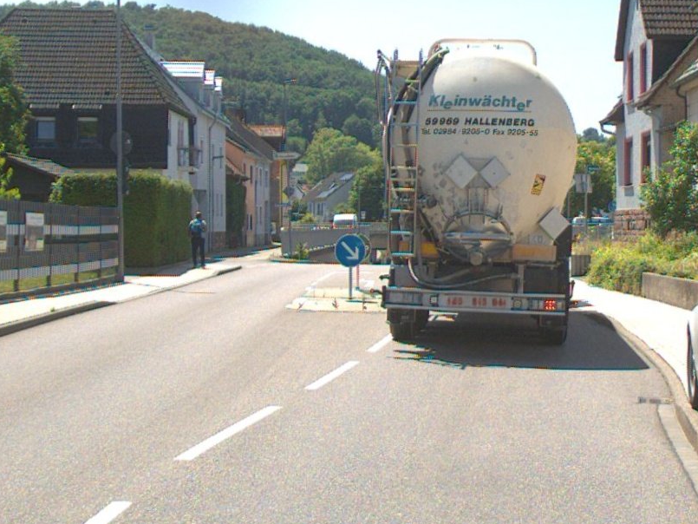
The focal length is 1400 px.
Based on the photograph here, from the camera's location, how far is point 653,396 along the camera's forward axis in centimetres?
1358

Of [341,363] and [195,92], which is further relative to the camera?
[195,92]

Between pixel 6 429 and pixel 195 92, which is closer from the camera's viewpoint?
pixel 6 429

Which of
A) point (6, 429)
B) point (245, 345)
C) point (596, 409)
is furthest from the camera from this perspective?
point (245, 345)

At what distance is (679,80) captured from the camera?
43.1 metres

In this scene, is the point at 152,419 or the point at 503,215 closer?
the point at 152,419

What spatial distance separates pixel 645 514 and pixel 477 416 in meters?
4.14

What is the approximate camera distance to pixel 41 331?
20.3 metres

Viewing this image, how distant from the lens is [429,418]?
1153cm

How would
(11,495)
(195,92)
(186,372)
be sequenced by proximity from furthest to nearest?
(195,92) → (186,372) → (11,495)

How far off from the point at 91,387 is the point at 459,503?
6.24 metres

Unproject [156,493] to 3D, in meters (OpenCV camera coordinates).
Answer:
(-1.09, 1.25, 8.11)

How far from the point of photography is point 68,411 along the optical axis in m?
11.7

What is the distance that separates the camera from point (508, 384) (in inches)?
571

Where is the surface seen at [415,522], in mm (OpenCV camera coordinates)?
(352, 1303, 7369)

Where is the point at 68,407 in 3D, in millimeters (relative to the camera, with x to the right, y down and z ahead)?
(-2352, 1158, 12010)

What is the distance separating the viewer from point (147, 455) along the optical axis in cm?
953

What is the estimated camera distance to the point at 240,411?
1191 centimetres

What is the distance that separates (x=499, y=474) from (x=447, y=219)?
27.9 ft

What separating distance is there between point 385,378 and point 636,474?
6.07 meters

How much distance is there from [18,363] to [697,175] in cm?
2289

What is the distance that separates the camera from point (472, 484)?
856cm

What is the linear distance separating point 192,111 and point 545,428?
67427mm
